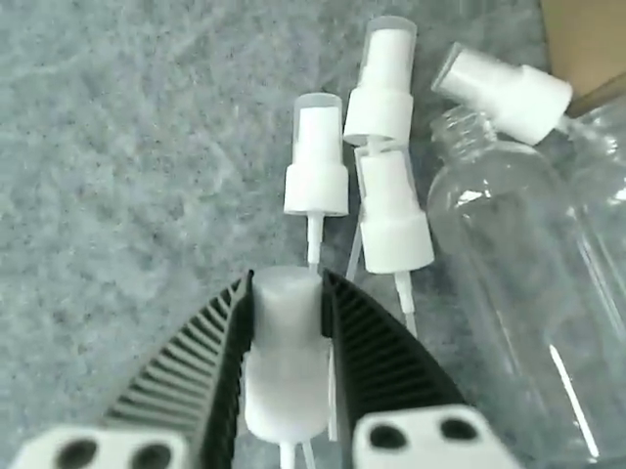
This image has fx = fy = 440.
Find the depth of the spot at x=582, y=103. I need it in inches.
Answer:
5.8
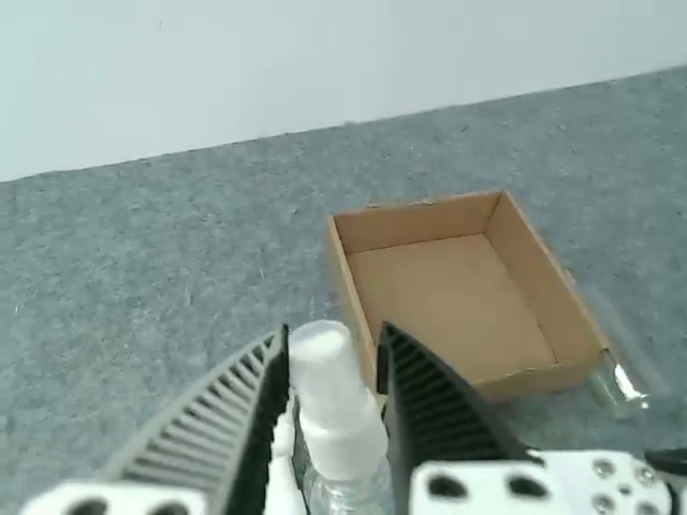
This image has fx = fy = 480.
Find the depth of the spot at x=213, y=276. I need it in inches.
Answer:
14.3
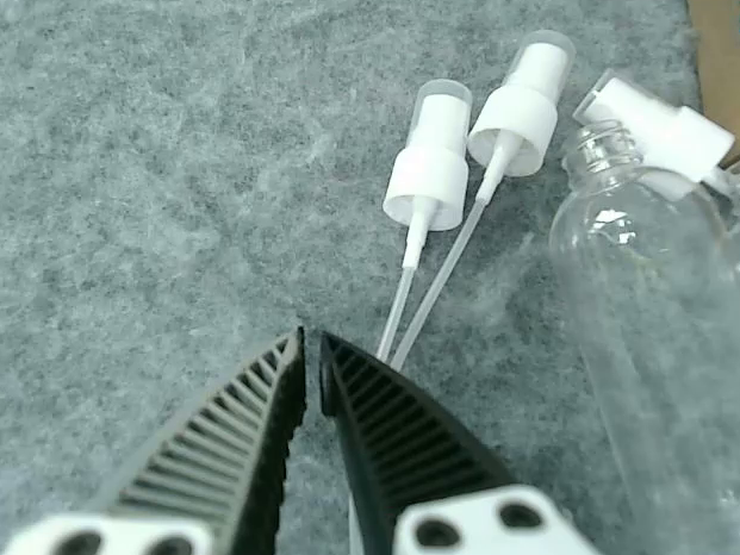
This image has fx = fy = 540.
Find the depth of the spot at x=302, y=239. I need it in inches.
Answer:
6.1
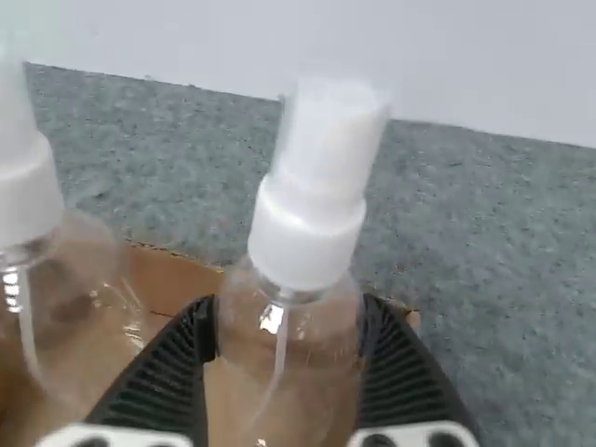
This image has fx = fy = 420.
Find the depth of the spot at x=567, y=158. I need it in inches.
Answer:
13.6
